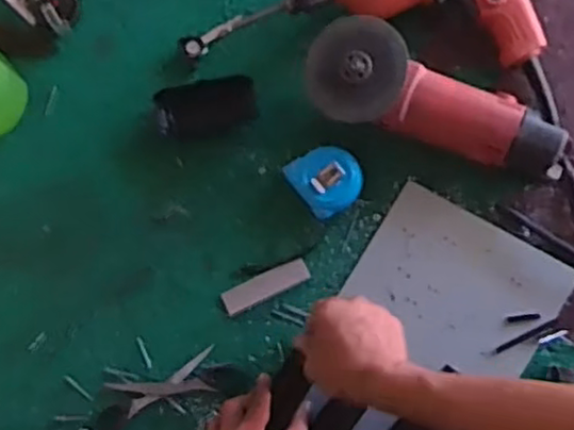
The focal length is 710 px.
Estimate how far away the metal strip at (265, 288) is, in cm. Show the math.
Endpoints: (223, 307), (306, 266)
True span ≈ 10.0 cm
Apparent span = sqrt((306 - 223)^2 + (307 - 266)^2) = 93 px
Depth = focal length * true span / apparent span = 710 * 10.0 / 93 = 76.3 cm
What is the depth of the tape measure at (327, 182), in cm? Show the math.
Endpoints: (309, 151), (348, 208)
True span ≈ 7.2 cm
Apparent span = sqrt((348 - 309)^2 + (208 - 151)^2) = 69 px
Depth = focal length * true span / apparent span = 710 * 7.2 / 69 = 74.1 cm
